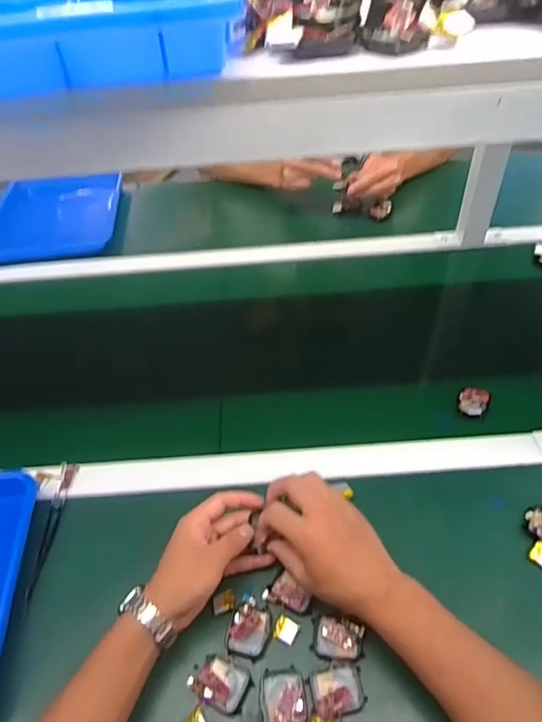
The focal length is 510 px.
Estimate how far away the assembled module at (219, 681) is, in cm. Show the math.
Endpoints: (189, 676), (241, 703)
Physical size ≈ 5.2 cm
Size in the image = √((241 − 189)² + (703 − 676)²) = 59 px
Depth = focal length × physical size / size in the image = 510 × 5.2 / 59 = 44.9 cm
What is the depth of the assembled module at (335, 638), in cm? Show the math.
Endpoints: (313, 638), (363, 638)
Physical size ≈ 4.6 cm
Size in the image = 363 − 313 = 50 px
Depth = focal length × physical size / size in the image = 510 × 4.6 / 50 = 46.9 cm
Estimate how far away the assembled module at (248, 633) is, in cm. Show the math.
Endpoints: (255, 602), (237, 655)
Physical size ≈ 5.3 cm
Size in the image = √((255 − 237)² + (655 − 602)²) = 56 px
Depth = focal length × physical size / size in the image = 510 × 5.3 / 56 = 48.3 cm
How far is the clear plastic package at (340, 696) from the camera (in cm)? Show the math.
Endpoints: (333, 664), (333, 721)
Physical size ≈ 5.0 cm
Size in the image = 721 − 664 = 57 px
Depth = focal length × physical size / size in the image = 510 × 5.0 / 57 = 44.7 cm
